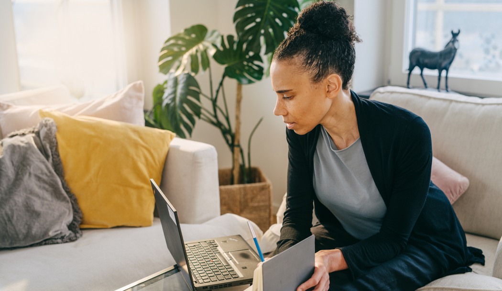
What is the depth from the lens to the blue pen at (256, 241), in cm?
107.1
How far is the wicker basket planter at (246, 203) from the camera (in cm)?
241.2
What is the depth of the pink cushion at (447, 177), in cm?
156.5
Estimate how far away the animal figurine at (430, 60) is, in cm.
216.0
